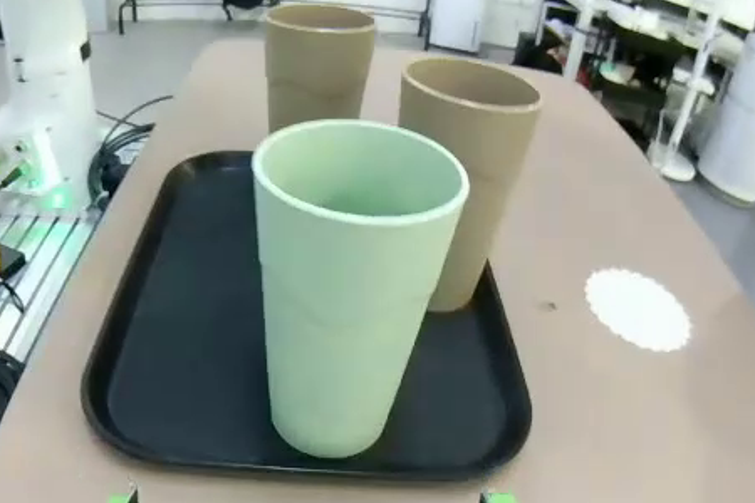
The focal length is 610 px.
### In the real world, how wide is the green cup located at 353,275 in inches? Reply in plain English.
The green cup located at 353,275 measures 2.9 in across.

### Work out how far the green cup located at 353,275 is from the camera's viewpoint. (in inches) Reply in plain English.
The distance from the camera to the green cup located at 353,275 is 8.8 in.

